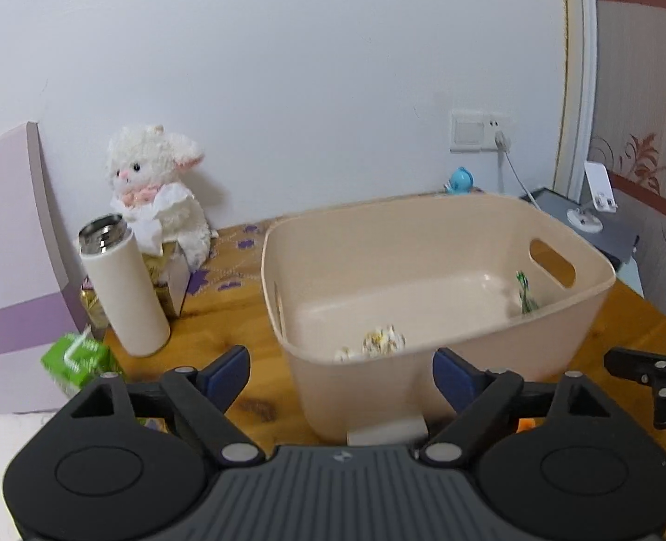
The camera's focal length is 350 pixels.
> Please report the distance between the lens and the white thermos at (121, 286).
306 mm
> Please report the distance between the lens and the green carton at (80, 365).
195 mm
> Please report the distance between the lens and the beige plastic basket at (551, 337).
229 mm
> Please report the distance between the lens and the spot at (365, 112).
596 mm
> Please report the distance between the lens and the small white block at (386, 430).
238 mm
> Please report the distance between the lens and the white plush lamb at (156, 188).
448 mm
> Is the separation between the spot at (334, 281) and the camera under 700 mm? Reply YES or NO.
YES
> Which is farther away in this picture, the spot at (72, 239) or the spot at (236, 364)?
the spot at (72, 239)
